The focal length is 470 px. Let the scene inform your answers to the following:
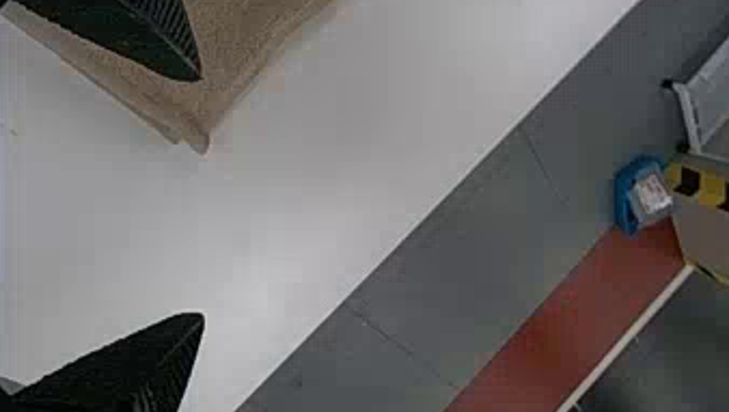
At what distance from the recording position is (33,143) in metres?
0.280

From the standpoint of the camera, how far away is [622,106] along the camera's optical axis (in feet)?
5.736

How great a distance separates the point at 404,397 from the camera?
6.058 feet

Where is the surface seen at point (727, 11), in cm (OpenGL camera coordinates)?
(149.1, 79.7, -181.5)

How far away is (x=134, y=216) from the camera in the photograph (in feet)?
1.054

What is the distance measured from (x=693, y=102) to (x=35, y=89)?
2187 mm

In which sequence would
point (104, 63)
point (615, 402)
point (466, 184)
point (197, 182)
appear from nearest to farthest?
point (104, 63)
point (197, 182)
point (466, 184)
point (615, 402)

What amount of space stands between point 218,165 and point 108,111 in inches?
2.94

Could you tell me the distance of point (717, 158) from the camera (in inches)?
74.72

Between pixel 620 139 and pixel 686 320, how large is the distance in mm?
1777

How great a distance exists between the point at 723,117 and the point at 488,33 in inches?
85.66

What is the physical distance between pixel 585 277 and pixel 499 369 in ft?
1.903

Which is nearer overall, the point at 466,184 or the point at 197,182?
the point at 197,182

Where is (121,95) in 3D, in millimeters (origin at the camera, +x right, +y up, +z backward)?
(-139, 63, -273)

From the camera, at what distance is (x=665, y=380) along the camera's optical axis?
3123 mm

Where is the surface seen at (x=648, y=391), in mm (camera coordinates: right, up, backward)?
(1901, -1244, -3055)

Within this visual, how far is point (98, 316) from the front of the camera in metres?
0.337

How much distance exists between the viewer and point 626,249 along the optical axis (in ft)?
7.175

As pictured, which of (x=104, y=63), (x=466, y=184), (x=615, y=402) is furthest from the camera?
(x=615, y=402)

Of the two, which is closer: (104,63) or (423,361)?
(104,63)

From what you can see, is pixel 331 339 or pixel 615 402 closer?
pixel 331 339

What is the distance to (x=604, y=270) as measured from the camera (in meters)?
2.174

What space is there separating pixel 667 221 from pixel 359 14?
2.469 meters
